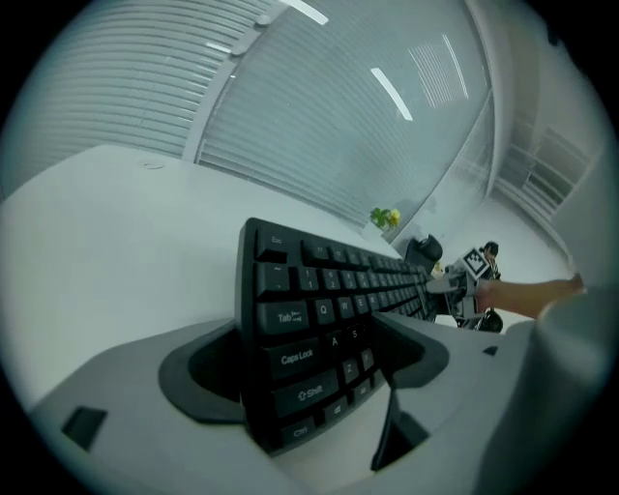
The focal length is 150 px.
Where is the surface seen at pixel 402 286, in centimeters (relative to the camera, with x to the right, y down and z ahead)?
(11.0, 5.0, 15.3)

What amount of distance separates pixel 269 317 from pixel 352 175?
21.08 inches

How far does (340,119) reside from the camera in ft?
1.146

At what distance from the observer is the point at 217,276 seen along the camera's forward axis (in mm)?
147

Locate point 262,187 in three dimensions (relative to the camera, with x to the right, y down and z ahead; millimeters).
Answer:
(-139, -170, 400)

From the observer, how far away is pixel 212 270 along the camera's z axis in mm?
148

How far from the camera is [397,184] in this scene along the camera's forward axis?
596 mm

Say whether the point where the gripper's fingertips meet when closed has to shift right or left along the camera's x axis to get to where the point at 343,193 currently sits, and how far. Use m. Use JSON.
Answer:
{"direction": "right", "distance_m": 0.119}

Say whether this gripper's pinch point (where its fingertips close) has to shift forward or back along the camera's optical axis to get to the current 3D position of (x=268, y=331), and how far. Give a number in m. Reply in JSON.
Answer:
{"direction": "back", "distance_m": 0.041}

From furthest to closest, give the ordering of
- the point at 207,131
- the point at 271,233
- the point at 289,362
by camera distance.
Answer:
the point at 207,131, the point at 271,233, the point at 289,362

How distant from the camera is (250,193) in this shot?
1.072 ft

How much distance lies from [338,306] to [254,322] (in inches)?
2.27

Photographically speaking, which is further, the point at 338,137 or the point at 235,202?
the point at 338,137

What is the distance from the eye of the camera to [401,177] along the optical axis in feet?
1.891

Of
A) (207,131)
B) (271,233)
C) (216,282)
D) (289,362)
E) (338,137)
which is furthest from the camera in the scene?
(338,137)

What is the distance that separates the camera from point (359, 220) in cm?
65.2

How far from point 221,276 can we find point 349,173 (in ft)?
1.642

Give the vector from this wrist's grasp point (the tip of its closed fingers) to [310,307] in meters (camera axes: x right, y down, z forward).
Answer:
(-0.007, -0.012, -0.018)

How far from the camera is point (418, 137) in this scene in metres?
0.454

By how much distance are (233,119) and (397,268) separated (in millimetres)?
460

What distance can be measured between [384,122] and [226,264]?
61.6 centimetres

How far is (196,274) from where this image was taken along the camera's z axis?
133 mm

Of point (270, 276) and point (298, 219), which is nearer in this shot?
point (270, 276)

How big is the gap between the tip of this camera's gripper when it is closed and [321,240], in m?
0.057

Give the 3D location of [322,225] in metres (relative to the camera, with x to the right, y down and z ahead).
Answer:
(0.038, -0.058, 0.436)

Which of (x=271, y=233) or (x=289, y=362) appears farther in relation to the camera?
(x=271, y=233)
